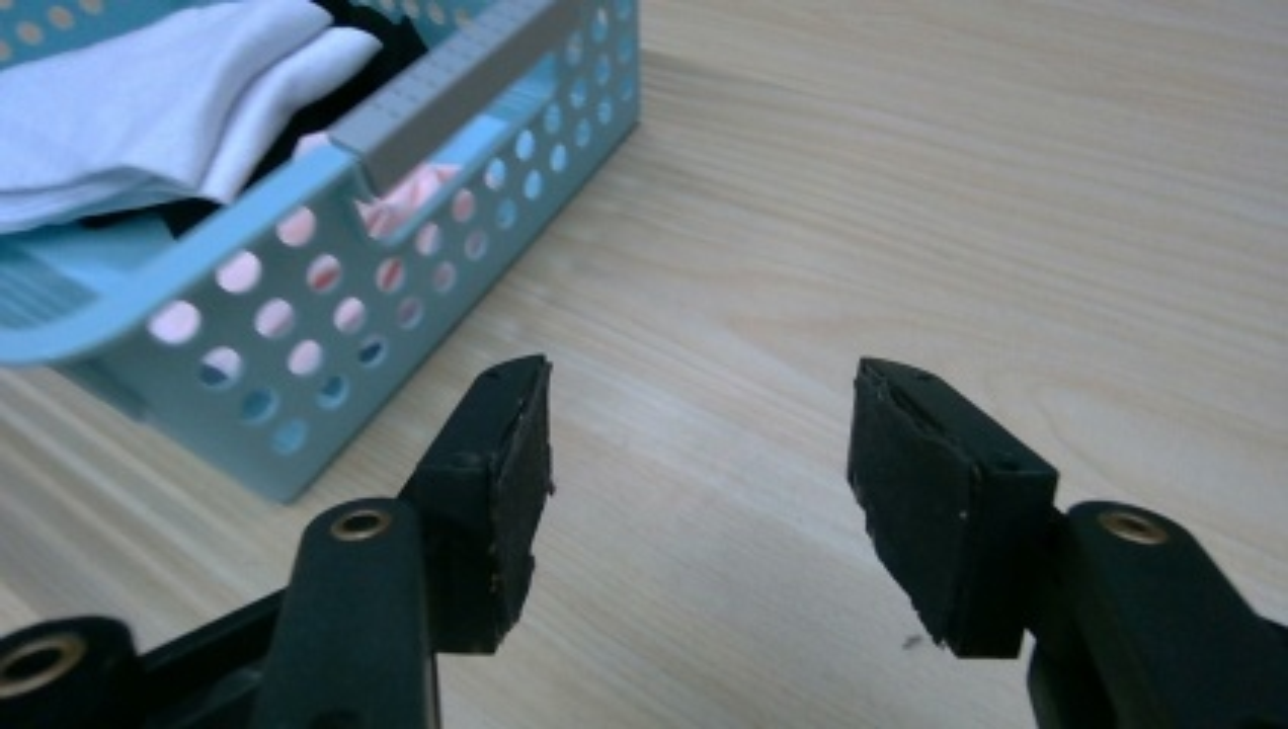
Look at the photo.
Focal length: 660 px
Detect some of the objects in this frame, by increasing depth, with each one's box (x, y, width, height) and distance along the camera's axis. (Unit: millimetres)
blue plastic basket: [0, 0, 638, 501], 142 mm
white folded cloth: [0, 0, 380, 234], 214 mm

